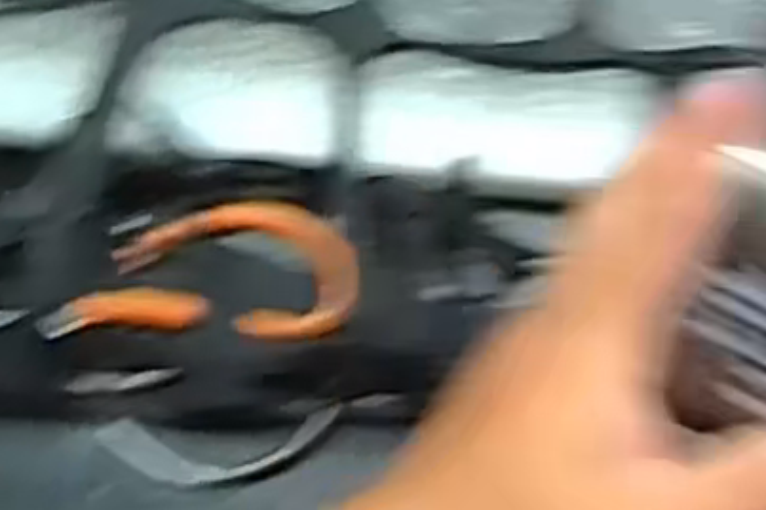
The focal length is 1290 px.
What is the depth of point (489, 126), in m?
0.473
